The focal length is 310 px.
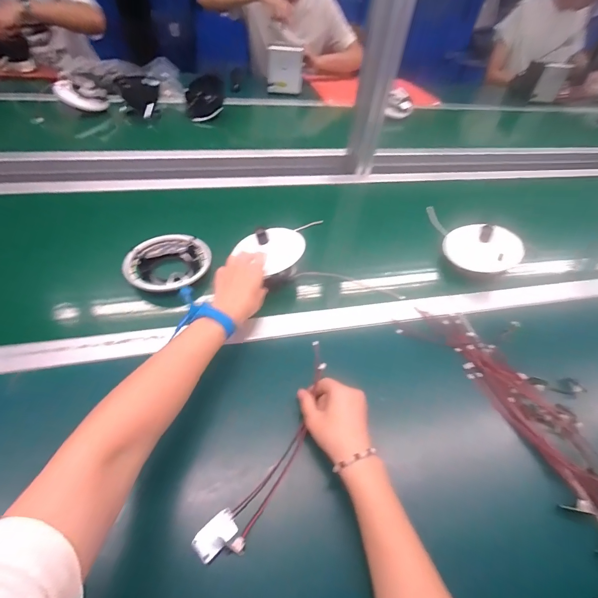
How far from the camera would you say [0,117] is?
1.162m

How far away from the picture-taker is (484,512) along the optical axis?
40.4 cm

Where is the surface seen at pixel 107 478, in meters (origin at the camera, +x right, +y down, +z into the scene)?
(-0.146, 0.137, 0.237)

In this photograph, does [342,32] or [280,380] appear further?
[342,32]

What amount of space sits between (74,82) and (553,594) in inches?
54.95

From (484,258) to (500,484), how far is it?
1.186 ft

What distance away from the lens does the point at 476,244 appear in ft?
1.905

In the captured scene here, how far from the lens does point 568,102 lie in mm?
1547

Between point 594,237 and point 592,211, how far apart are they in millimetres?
126

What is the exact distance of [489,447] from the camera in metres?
0.423

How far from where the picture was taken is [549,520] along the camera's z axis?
1.178 feet

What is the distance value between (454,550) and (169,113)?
1400mm

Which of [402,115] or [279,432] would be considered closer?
[279,432]

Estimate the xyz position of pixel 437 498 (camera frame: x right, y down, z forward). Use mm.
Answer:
(196, 282, 438)

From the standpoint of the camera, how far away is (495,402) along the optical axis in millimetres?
429

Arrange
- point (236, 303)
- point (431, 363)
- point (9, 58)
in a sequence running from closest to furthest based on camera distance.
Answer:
point (236, 303)
point (431, 363)
point (9, 58)

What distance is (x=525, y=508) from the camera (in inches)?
14.87

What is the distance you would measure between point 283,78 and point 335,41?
0.440 metres

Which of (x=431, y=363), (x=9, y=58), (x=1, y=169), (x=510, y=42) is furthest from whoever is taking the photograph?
(x=510, y=42)

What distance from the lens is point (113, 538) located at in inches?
12.66

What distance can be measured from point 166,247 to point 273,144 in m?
1.102

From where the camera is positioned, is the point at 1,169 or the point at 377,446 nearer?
the point at 377,446

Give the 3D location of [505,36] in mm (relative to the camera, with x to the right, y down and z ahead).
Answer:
(996, -1266, 1498)
